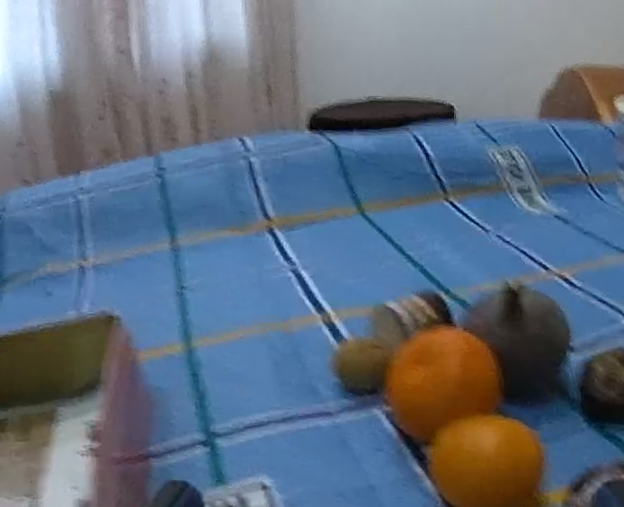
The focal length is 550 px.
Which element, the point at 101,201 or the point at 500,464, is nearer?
the point at 500,464

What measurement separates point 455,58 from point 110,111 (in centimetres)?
165.7

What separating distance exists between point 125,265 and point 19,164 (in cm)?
98.5

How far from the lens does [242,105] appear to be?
7.128 feet

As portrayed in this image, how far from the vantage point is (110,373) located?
0.197m

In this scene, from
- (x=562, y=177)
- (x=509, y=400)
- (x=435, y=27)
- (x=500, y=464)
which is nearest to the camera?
(x=500, y=464)

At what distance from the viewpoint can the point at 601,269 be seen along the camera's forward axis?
0.328m

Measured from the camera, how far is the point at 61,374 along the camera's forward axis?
250 mm

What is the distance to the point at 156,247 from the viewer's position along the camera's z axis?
0.430 m

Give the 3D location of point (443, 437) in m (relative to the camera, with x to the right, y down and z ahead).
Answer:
(0.044, 0.062, 0.175)

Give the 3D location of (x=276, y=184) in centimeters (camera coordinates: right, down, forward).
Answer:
(-3.1, -5.8, 46.5)

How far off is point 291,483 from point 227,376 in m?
0.083

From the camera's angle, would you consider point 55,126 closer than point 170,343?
No

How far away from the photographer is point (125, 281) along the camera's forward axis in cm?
38.9

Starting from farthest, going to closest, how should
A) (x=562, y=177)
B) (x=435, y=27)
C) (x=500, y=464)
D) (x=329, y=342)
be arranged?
(x=435, y=27), (x=562, y=177), (x=329, y=342), (x=500, y=464)

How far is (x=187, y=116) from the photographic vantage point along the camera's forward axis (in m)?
1.846

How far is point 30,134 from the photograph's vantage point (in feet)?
3.983

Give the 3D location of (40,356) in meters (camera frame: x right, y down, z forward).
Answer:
(-0.135, 0.045, 0.244)

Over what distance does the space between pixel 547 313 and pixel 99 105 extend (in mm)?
1395

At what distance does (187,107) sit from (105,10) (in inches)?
20.98

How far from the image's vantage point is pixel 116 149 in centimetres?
142.8

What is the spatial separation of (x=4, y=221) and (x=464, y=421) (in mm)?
429

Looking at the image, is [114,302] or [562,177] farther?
[562,177]
